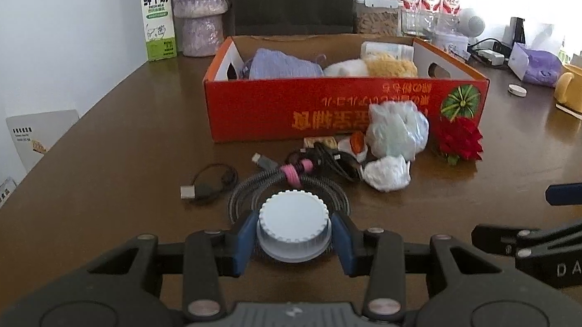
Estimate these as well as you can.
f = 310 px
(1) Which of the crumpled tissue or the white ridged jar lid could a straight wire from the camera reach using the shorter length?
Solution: the white ridged jar lid
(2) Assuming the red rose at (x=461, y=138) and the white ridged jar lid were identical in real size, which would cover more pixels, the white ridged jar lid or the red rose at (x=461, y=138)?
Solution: the white ridged jar lid
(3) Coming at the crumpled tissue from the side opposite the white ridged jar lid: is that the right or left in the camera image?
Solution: right
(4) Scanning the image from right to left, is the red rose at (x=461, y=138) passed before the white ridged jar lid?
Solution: yes
